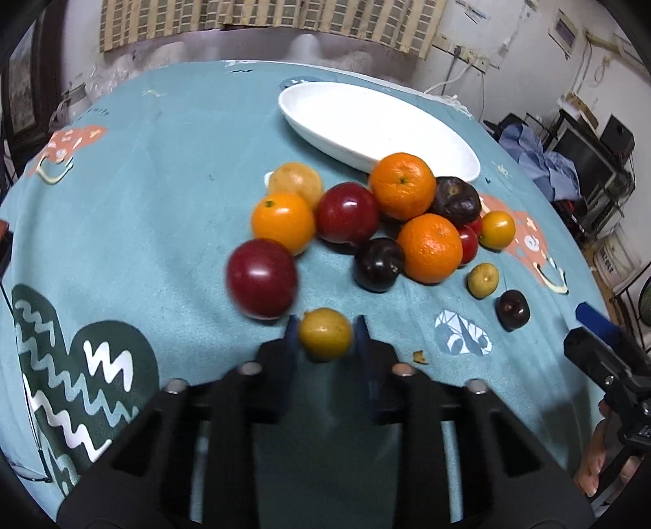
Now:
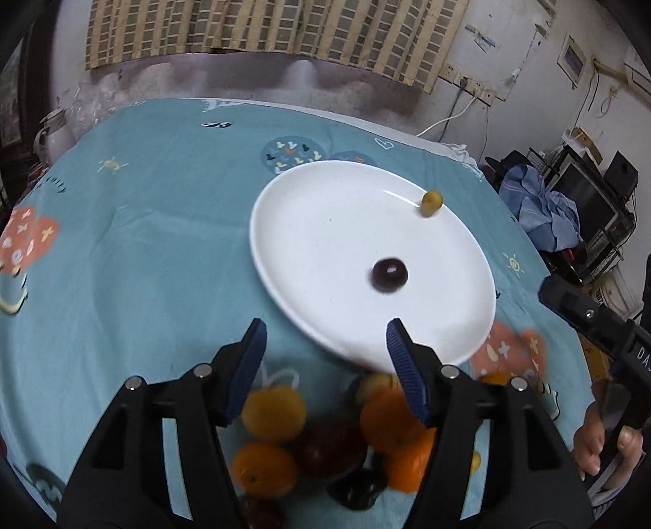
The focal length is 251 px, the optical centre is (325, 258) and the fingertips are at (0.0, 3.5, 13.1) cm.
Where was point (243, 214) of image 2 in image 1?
[269, 109]
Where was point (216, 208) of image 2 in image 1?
[246, 106]
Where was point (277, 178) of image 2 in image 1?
[295, 86]
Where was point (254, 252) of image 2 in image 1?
[284, 107]
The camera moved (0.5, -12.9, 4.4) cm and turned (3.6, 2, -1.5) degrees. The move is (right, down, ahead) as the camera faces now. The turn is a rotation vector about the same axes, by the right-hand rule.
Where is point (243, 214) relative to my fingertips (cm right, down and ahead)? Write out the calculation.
Match in image 1: (269, 109)
Lens distortion: too large to triangulate
Depth ~ 23.8 cm
Right of the camera ~ -8.2 cm
Down from the camera ~ -4.4 cm
From the fingertips = (right, down, depth) - fingertips = (-8.2, -4.4, 23.8) - (0.0, 3.5, 13.1) = (-8.2, -7.9, 10.7) cm
Between the fingers? no
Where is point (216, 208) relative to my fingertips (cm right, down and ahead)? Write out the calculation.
Match in image 1: (246, 106)
Lens distortion: too large to triangulate
Depth ~ 23.2 cm
Right of the camera ~ -10.9 cm
Down from the camera ~ -4.9 cm
From the fingertips = (right, down, depth) - fingertips = (-10.9, -4.9, 23.2) - (0.0, 3.5, 13.1) = (-10.9, -8.4, 10.1) cm
Between the fingers? no
